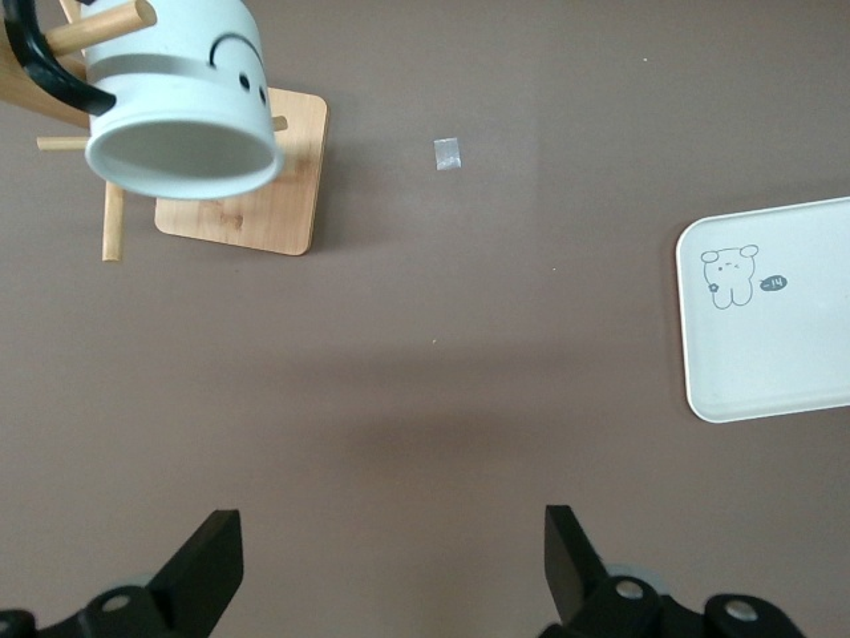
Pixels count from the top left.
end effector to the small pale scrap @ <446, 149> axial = 37.8 cm
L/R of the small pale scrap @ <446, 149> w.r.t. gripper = right
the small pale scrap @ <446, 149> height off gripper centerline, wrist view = up by 20.8 cm
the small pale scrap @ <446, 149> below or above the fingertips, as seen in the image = above
